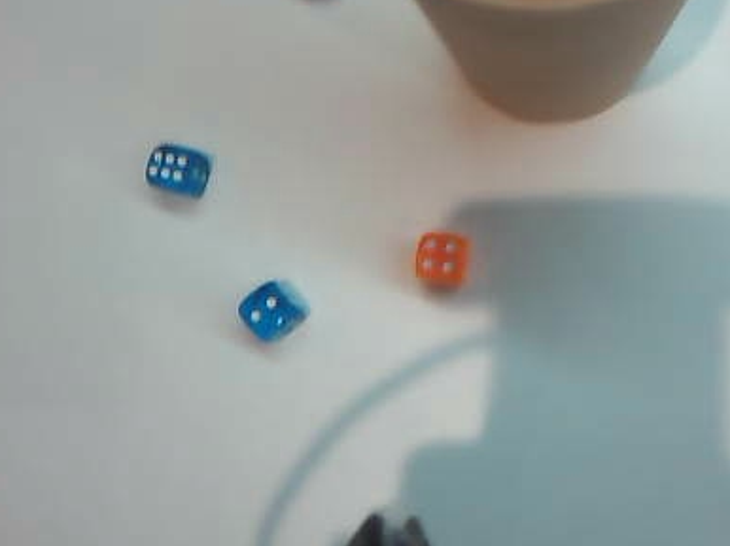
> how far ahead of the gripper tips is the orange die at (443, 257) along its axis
10.4 cm
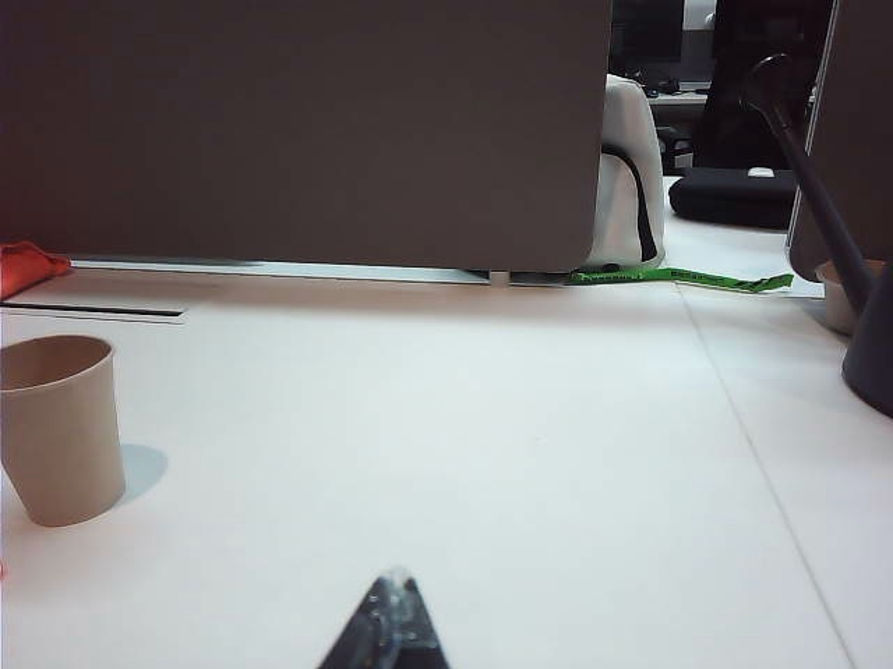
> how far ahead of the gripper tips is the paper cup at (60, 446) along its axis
19.4 cm
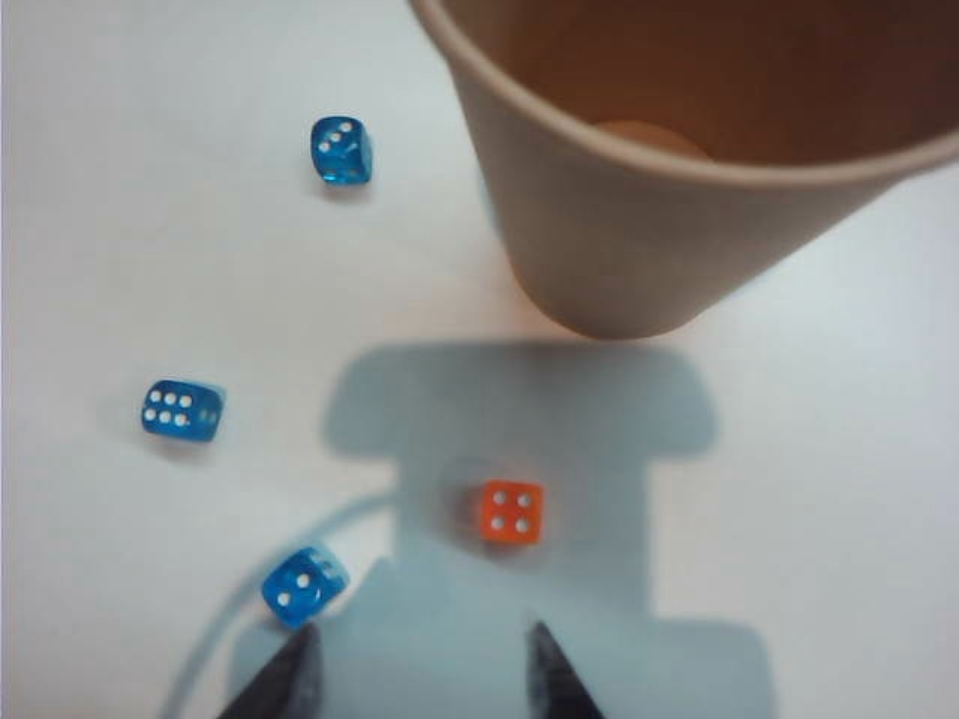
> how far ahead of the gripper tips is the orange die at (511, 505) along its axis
3.7 cm
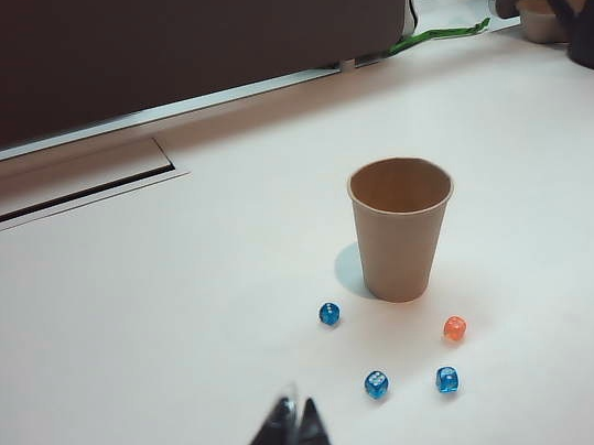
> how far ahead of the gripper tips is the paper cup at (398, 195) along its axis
28.9 cm
